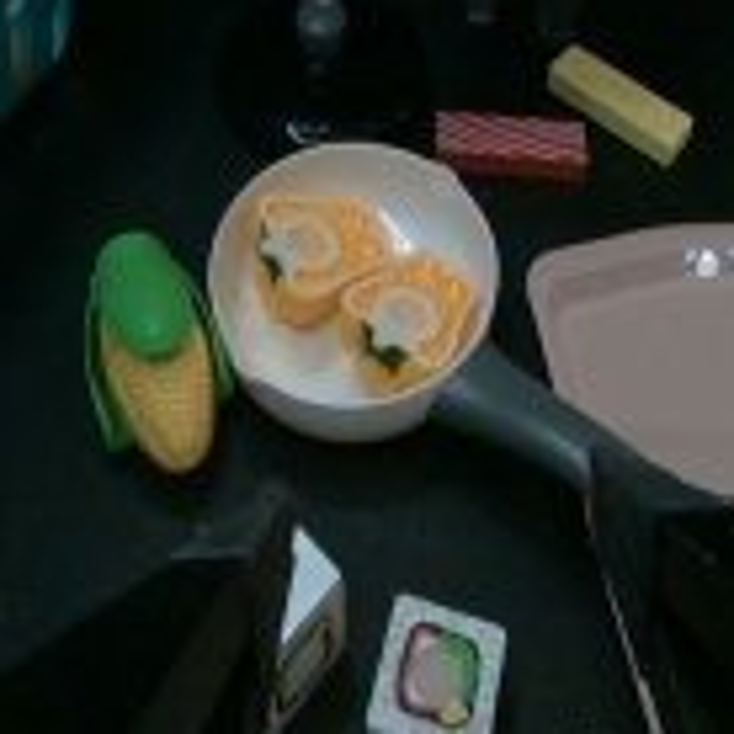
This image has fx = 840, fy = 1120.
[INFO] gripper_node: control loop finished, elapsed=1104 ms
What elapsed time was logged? The logged elapsed time was 1104 ms.
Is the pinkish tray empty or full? It looks empty
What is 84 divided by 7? 84 divided by 7 is 12.
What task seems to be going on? A gripper seems to be handling toy food and a pan on a dark surface.
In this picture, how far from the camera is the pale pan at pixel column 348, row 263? 35.4 centimeters
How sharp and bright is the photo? Dim and blurry
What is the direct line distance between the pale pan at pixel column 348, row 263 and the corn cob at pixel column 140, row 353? 9.1 centimeters
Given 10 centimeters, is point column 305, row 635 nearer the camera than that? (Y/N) N
